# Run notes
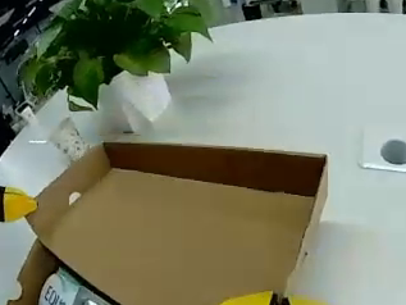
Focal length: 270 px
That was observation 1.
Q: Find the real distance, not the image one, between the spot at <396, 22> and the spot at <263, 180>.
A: ~0.633 m
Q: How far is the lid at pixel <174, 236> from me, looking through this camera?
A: ~0.218 m
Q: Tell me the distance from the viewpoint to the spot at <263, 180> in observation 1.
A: ~0.228 m
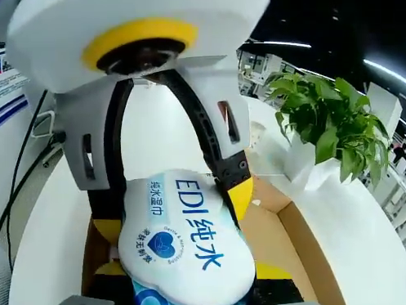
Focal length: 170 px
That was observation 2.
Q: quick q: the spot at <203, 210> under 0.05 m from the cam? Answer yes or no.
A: no
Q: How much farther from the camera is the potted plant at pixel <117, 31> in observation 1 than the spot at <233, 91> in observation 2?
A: 0.318 m
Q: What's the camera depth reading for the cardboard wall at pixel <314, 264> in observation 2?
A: ~0.184 m
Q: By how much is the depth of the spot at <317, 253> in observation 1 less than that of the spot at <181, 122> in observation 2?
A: 0.400 m
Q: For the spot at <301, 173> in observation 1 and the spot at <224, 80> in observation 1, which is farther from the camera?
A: the spot at <224, 80> in observation 1
